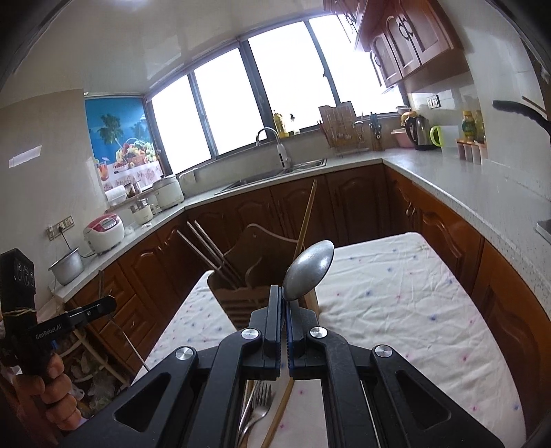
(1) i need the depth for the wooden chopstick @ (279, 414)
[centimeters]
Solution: 20.3 centimeters.
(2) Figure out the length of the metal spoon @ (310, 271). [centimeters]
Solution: 3.6 centimeters.
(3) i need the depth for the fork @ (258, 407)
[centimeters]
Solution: 21.9 centimeters.
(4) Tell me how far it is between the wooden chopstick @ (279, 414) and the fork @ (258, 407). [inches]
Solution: 1.3 inches.
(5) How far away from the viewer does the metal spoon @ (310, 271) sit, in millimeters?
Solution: 98 millimeters.
